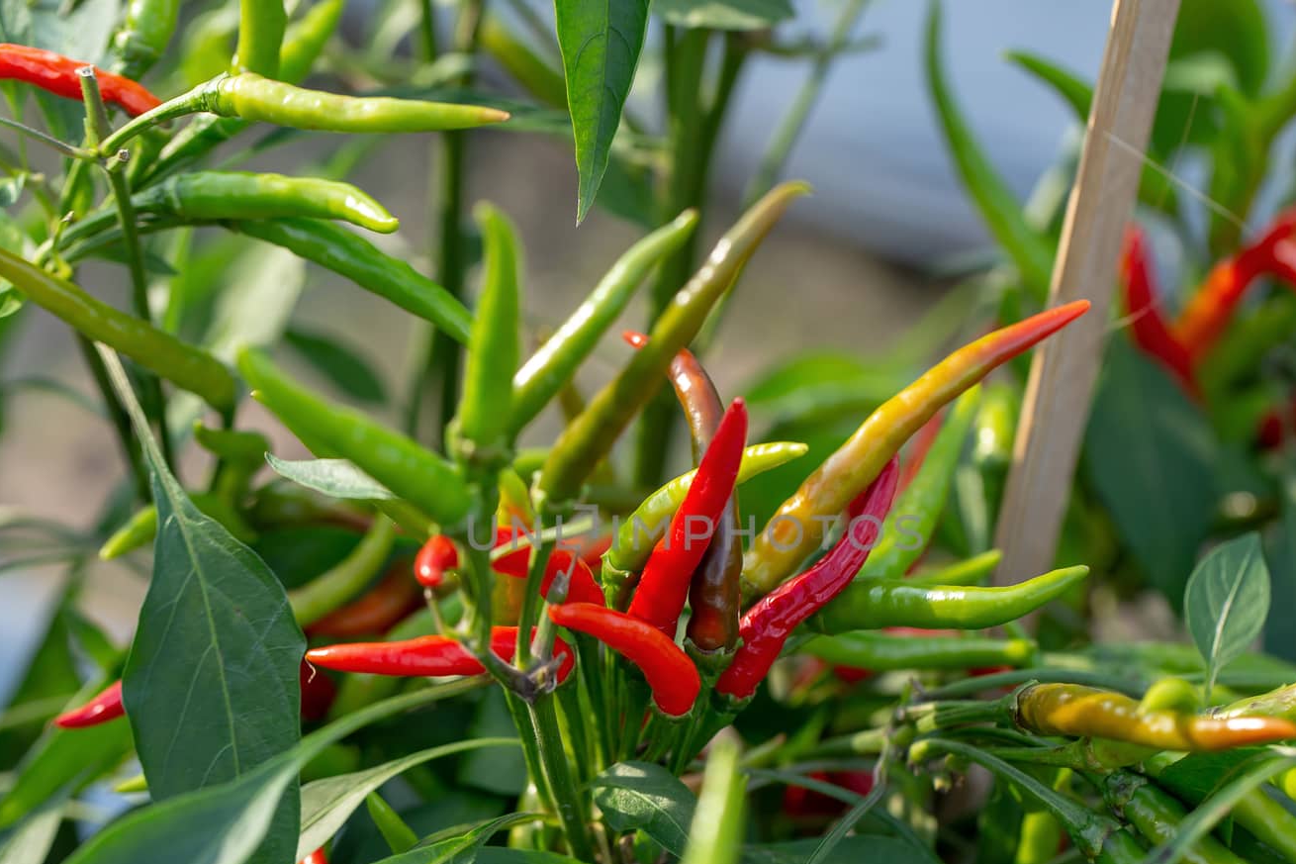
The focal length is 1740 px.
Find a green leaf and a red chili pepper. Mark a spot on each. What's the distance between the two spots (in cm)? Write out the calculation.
Green leaf: at (219, 691), depth ≈ 31.2 cm
Red chili pepper: at (424, 656), depth ≈ 30.9 cm
Gap in the image plane ≈ 3.8 cm
Depth gap = 31.2 − 30.9 = 0.3 cm
Total distance = √(gap in the image plane² + depth gap²) = √(3.8² + 0.3²) = 3.8 cm
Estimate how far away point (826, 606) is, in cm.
32.6
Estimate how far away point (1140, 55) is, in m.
0.35
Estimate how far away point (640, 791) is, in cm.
31.1
